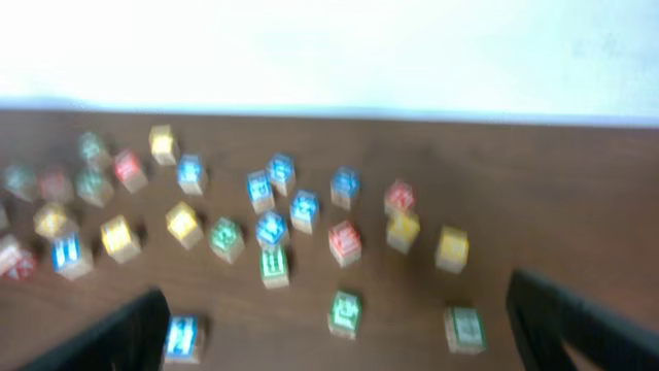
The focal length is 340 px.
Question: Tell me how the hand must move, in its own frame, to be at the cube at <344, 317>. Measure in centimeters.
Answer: 1.8 right, then 21.0 down, then 19.6 forward

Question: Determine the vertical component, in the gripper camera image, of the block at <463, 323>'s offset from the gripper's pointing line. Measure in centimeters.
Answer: 21.0 down

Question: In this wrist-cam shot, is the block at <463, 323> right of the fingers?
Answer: yes

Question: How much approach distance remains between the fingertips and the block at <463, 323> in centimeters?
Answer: 18.9

